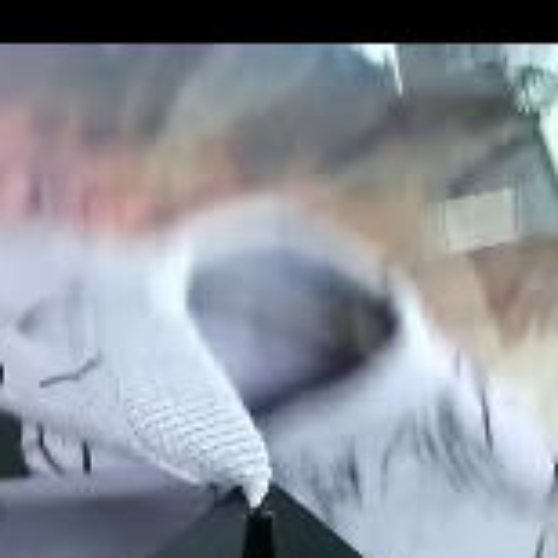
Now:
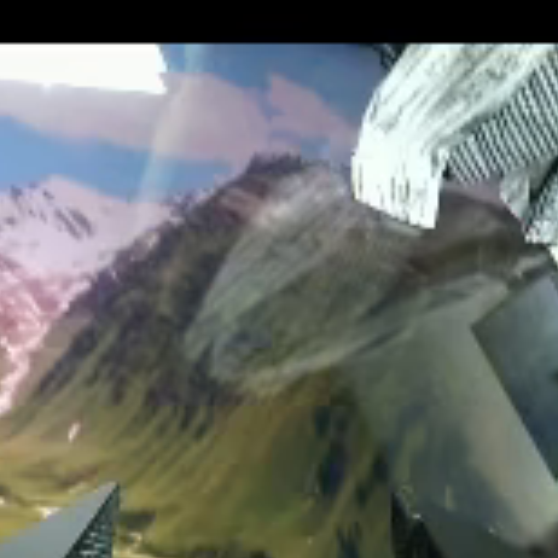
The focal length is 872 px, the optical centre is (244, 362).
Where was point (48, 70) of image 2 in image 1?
out of view
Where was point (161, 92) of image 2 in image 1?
out of view
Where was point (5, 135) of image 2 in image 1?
out of view
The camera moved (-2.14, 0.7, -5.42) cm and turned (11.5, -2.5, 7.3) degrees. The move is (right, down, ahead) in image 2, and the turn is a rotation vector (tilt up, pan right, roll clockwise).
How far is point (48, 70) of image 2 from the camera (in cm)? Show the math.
In image 1: out of view, so can't triangulate
Depth ~ 71.0 cm
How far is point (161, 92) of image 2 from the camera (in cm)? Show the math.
In image 1: out of view, so can't triangulate
Depth ~ 78.2 cm
